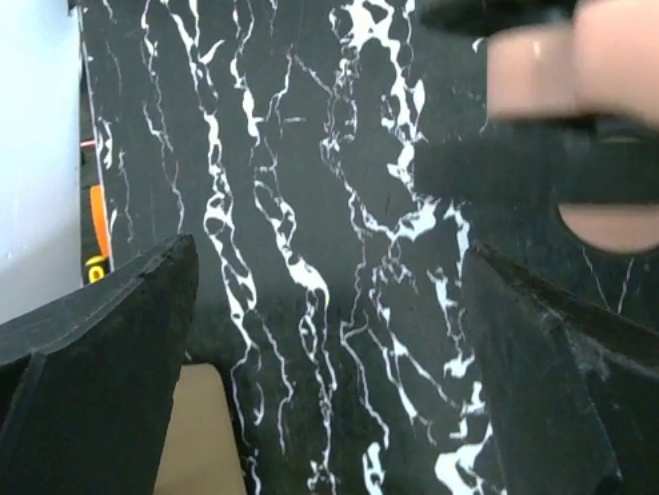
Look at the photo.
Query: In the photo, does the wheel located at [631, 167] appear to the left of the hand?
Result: nope
